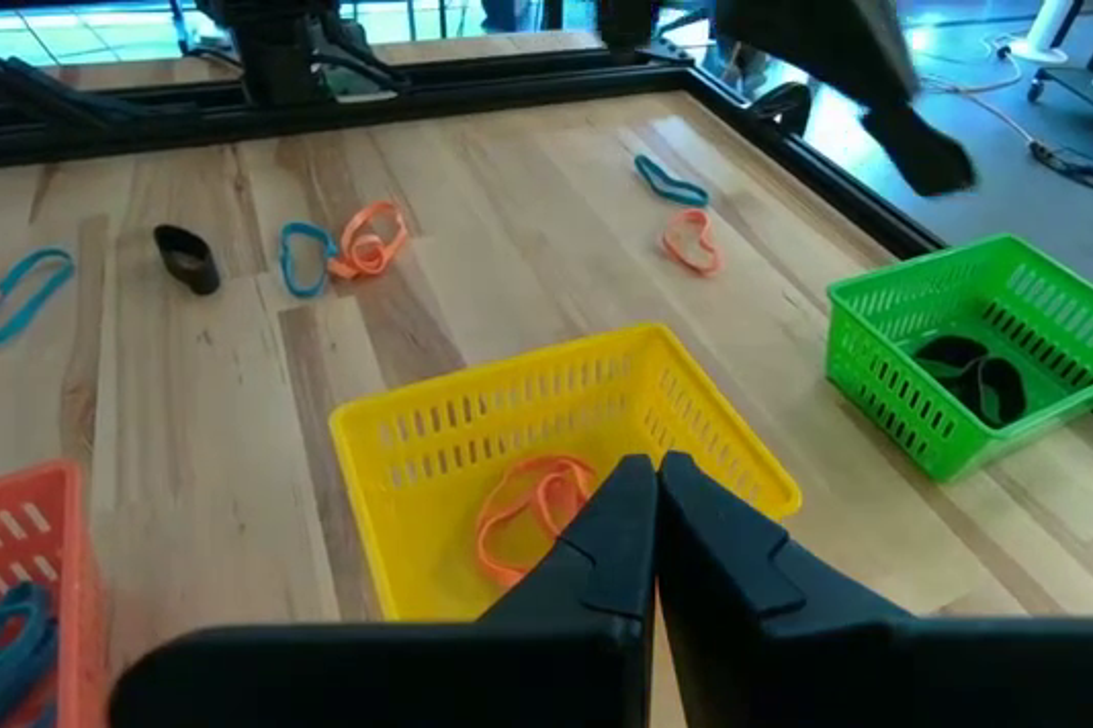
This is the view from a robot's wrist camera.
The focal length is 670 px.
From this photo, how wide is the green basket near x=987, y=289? Roughly 6.0 inches.
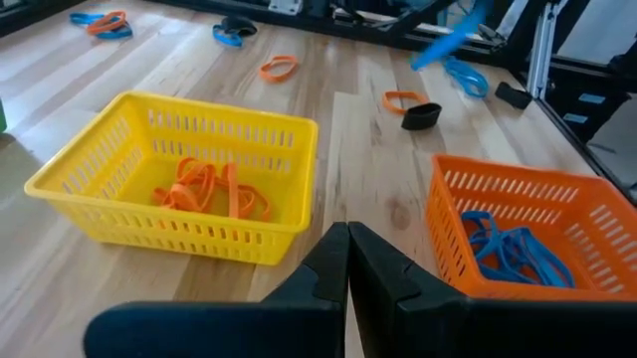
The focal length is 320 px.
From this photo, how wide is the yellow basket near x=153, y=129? Roughly 5.9 inches.
